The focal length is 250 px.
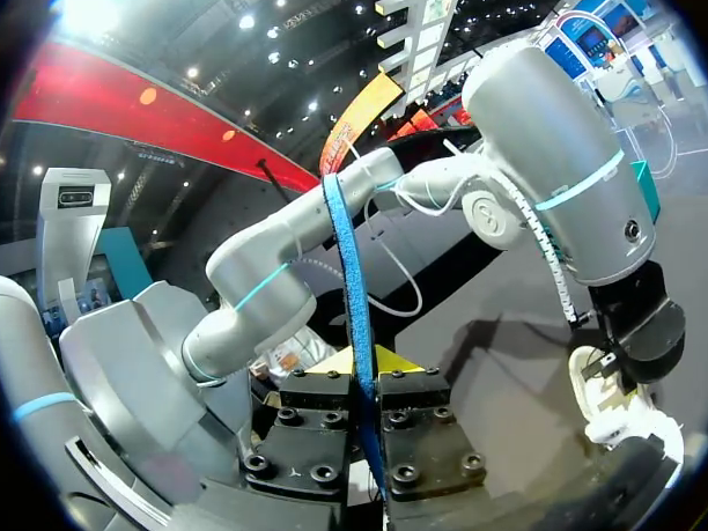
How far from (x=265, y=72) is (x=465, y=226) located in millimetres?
5221

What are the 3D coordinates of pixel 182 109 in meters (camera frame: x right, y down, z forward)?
(-3.417, -3.010, 3.182)

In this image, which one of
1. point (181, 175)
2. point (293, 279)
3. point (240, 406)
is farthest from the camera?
point (181, 175)

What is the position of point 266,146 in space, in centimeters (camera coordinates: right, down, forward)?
(-237.0, -317.0, 573.8)

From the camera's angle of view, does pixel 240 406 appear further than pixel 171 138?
No

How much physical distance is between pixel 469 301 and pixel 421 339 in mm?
222

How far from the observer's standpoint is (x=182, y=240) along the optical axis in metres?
6.18

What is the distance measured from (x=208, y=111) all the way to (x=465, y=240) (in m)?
5.34

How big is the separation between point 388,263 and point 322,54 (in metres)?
5.45

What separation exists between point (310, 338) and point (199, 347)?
0.90 meters

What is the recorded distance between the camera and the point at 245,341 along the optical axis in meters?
0.36

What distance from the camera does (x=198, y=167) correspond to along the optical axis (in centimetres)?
492.3

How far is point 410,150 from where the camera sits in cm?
243.1

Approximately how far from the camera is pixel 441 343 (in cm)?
72.6

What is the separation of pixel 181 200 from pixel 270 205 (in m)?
2.64

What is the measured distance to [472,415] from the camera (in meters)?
0.39

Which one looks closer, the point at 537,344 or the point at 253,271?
the point at 253,271

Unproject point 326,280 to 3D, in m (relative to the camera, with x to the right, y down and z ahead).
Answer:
(-0.302, 0.167, 2.712)

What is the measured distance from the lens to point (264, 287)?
0.36m

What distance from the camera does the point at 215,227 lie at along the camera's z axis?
623.8 centimetres

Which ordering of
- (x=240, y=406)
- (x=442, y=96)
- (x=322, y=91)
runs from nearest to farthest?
(x=240, y=406) < (x=322, y=91) < (x=442, y=96)

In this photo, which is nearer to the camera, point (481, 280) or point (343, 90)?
point (481, 280)

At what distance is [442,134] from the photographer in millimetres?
2321
